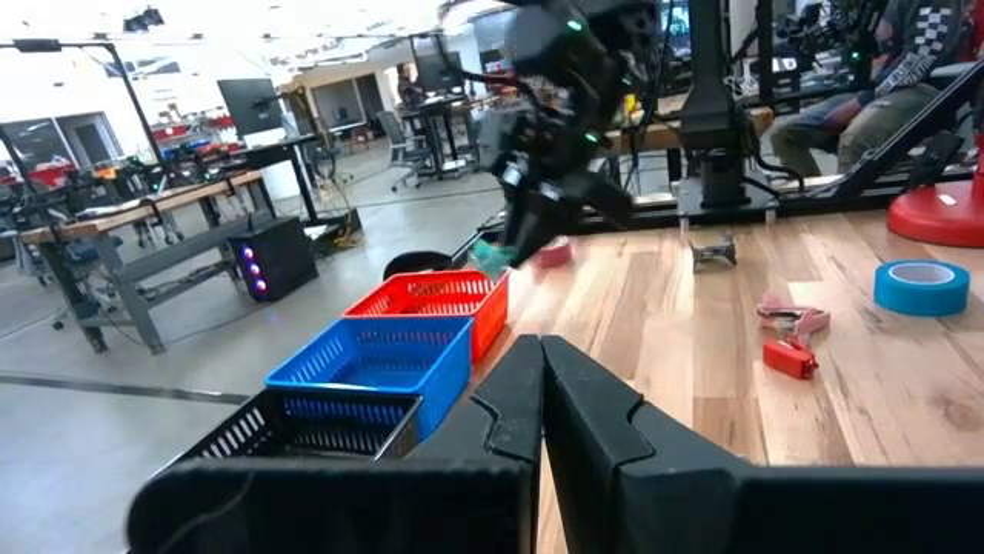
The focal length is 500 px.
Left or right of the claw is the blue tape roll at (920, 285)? Right.
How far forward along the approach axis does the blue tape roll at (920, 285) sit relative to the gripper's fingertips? About 27.3 cm.
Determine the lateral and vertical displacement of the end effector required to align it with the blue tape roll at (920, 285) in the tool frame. Right by 32.8 cm, then down by 8.2 cm.
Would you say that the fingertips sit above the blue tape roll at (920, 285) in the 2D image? No.
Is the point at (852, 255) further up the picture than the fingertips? Yes.
